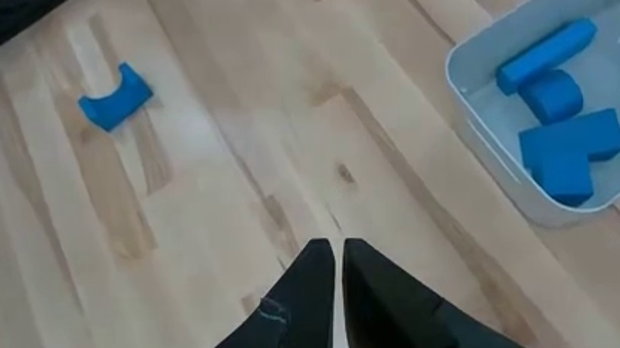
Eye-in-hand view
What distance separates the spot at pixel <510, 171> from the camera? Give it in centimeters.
approx. 32 centimeters
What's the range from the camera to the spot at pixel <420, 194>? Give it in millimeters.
approx. 385 millimeters
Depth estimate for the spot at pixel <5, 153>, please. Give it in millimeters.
approx. 498 millimeters
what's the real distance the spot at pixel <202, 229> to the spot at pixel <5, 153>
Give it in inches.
approx. 10 inches
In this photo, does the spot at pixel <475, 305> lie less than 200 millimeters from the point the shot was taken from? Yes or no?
no
